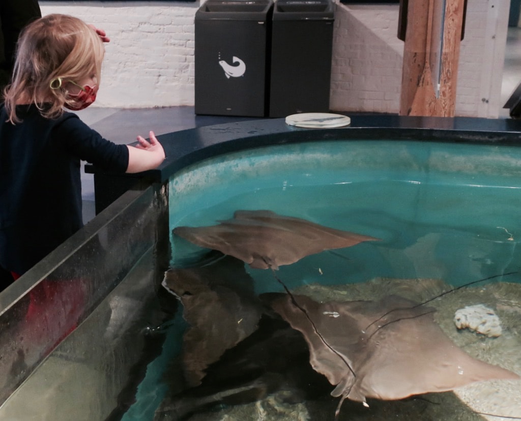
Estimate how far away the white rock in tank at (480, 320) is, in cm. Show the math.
Edges: (454, 313), (501, 326)
True size ~ 16.0 cm
Size in the image = sqrt((501 - 454)**2 + (326 - 313)**2) = 49 px
Focal length ~ 580 px
Distance = focal length * true size / size in the image = 580 * 16.0 / 49 = 189.4 cm
